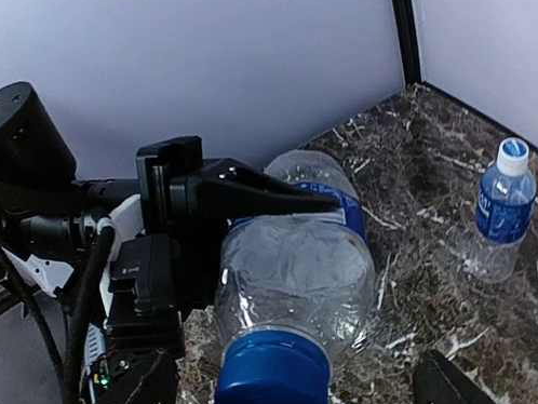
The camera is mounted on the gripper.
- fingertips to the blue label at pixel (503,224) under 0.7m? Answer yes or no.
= yes
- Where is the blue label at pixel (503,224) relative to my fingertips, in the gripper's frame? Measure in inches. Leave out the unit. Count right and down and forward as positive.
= 8.4, 3.8, 9.0
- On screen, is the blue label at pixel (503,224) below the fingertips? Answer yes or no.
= no
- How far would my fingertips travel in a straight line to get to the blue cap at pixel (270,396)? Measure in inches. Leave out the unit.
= 0.6
